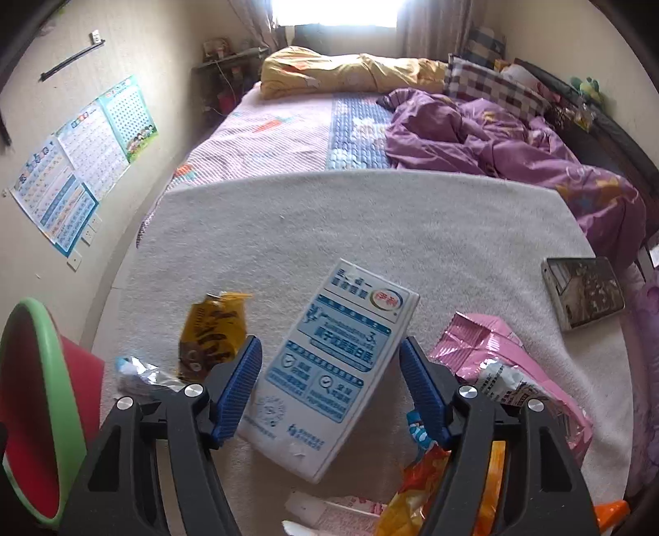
Give me the range from the camera to the white blanket at (329, 223). (Unit: mm) No need to be exact. Just the number. 200
Which is farther out, pixel (272, 458) or the yellow-brown wrapper at (214, 330)? yellow-brown wrapper at (214, 330)
Find the distance between the pink bag at (490, 342) and the camera. (Unit: mm) No need to be exact. Just the number. 110
Give me the direct distance from the purple quilt at (515, 140) to the yellow quilt at (342, 69). (Unit: mm) No need to be exact. Just the number. 1018
So how far away from us is the purple quilt at (515, 140) in this picture, in mm? No need to be exact. Just the number. 591
Who's farther from the camera here, the yellow quilt at (342, 69) or the silver wrapper at (144, 373)? yellow quilt
checking depth order, pixel (168, 297) or pixel (403, 457) nearer the camera? pixel (403, 457)
Please report the distance between the lens and pixel (237, 186). (Unit: mm) No need to be exact. Just the number. 229
